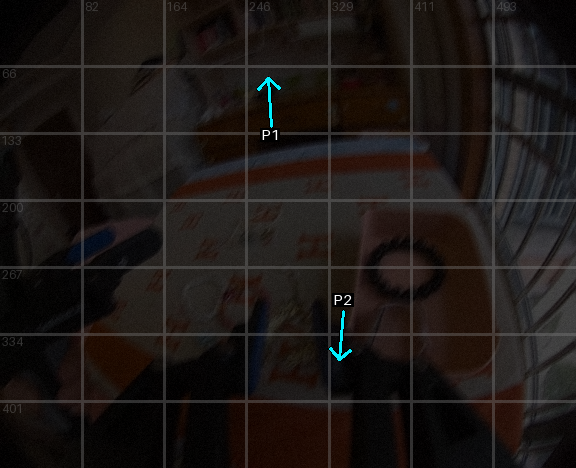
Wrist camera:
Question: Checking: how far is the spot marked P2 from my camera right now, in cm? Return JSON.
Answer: {"estimate_cm": 7.2}

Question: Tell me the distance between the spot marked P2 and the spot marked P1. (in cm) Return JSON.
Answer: {"estimate_cm": 167.8}

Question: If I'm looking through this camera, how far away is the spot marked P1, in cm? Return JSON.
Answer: {"estimate_cm": 120.3}

